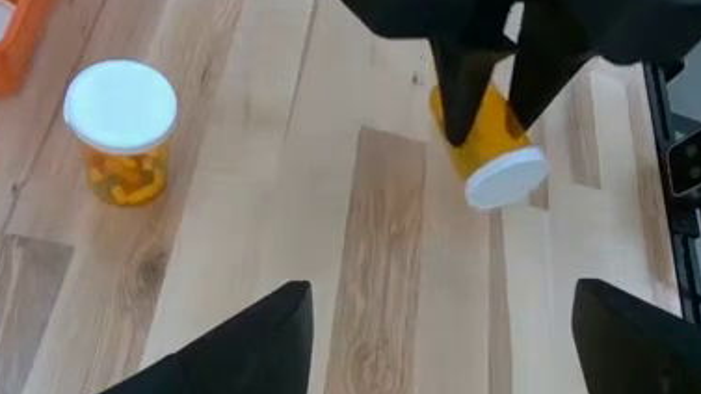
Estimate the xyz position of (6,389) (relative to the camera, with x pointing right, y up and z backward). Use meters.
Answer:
(-0.146, -0.082, -0.265)

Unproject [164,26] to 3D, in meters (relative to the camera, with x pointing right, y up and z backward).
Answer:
(-0.111, 0.102, -0.372)

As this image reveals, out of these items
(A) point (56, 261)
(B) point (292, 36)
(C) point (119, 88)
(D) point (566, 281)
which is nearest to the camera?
(C) point (119, 88)

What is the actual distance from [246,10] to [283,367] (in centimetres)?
34.6

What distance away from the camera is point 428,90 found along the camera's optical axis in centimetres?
40.8

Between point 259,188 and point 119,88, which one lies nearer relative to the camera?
point 119,88

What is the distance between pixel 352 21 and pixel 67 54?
17.8 centimetres

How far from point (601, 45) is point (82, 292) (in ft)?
0.83

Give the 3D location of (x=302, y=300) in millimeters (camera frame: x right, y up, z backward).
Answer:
(-8, -17, -98)

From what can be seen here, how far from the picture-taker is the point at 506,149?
11.98 inches

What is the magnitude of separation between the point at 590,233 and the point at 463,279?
105mm

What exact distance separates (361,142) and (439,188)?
56 mm

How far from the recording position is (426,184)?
37.2 cm

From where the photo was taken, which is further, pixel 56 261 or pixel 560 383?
pixel 560 383

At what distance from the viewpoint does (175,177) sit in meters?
0.33

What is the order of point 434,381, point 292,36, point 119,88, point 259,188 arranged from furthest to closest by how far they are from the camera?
point 292,36
point 259,188
point 434,381
point 119,88

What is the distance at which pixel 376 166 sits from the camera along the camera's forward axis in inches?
14.50

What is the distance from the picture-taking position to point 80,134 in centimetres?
25.8

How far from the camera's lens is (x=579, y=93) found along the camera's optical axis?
44.9 centimetres

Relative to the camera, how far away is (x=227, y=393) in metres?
0.07

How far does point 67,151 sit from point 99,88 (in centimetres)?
6.9

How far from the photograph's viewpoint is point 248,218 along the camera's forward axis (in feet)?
1.08

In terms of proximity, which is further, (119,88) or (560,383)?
(560,383)
